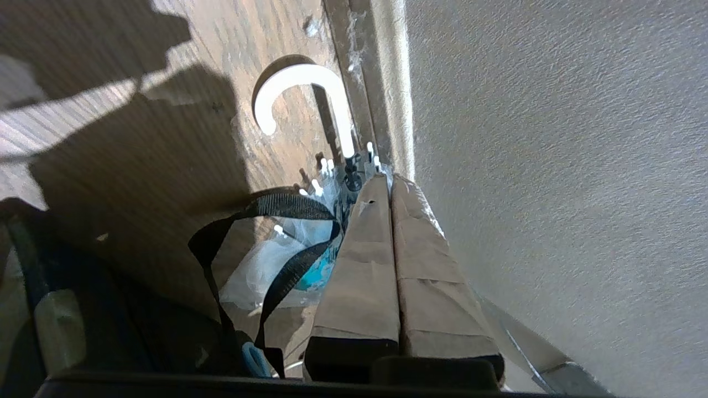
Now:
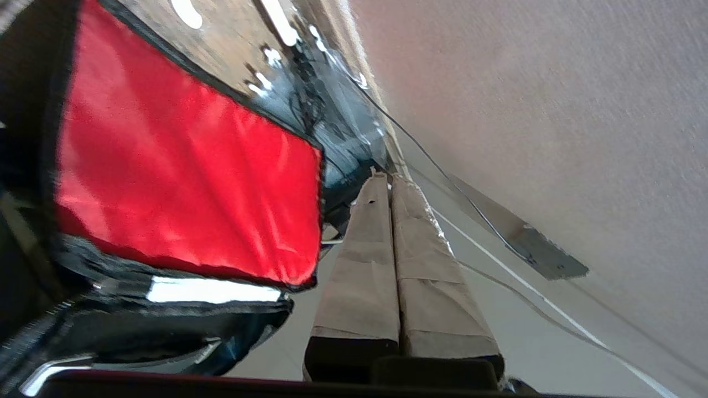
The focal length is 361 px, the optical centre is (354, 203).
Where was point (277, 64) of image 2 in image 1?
[329, 173]
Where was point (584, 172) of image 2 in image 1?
[671, 316]
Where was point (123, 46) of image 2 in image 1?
moved
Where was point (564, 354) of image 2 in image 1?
out of view
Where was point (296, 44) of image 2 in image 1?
[353, 156]
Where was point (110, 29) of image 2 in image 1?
moved
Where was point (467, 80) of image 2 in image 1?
[537, 210]
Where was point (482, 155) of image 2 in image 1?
[531, 281]
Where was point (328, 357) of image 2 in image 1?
on the gripper
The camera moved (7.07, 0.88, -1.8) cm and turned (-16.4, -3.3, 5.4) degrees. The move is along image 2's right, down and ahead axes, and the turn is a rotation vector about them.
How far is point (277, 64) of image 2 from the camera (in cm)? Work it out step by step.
Same point in image 1: (329, 173)
Lens distortion: small
Corrected for the turn = (329, 173) rotated by (16.4, 3.3, -5.4) degrees = (341, 65)
Parallax in x = 341 - 277 = 64 px
Pixels from centre = 341 - 354 = -13 px
Depth = (focal length * move right - pixels from centre * move ahead) / parallax = (361 * 7.07 - (-13) * (-1.8)) / 64 = (2552.27 - 23.4) / 64 = 2528.87 / 64 = 39.5 cm
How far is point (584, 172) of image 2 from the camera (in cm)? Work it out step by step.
Same point in image 1: (671, 316)
Lens distortion: small
Corrected for the turn = (671, 316) rotated by (16.4, 3.3, -5.4) degrees = (702, 181)
Parallax in x = 702 - 584 = 118 px
Pixels from centre = 702 - 354 = 348 px
Depth = (focal length * move right - pixels from centre * move ahead) / parallax = (361 * 7.07 - 348 * (-1.8)) / 118 = (2552.27 - (-626.4)) / 118 = 3178.67 / 118 = 26.9 cm
